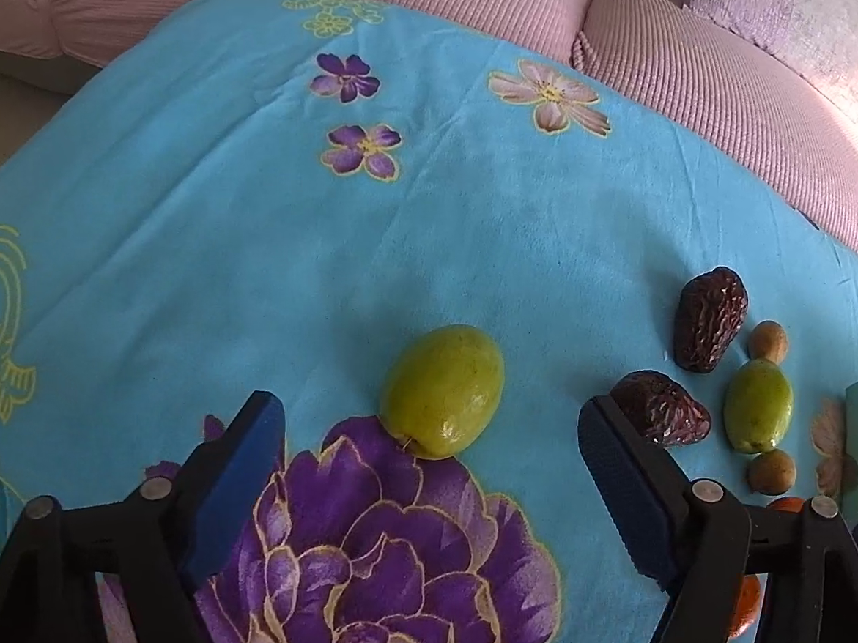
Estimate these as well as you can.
Operator: If the blue flowered cloth at (291, 186) had to go to where the yellow-green fruit at (442, 394) is, what would the move be in the camera's left/right, up/down and forward/back directions? [centimetres] Positive means right and down and forward.
Robot: [6.9, 8.0, -6.2]
Operator: Which direction, right or left, would a robot push the small brown fruit at (771, 474) to get it to the blue flowered cloth at (291, 186)?
Robot: left
Operator: Based on the photo, is the yellow-green fruit at (442, 394) narrow enough to grip with fingers that open to 1.9cm? Write 1 for yes and 0 for no.
Robot: 0
Operator: On the screen, to get to the small brown fruit at (771, 474), which vertical direction does the blue flowered cloth at (291, 186) need to take?
Robot: down
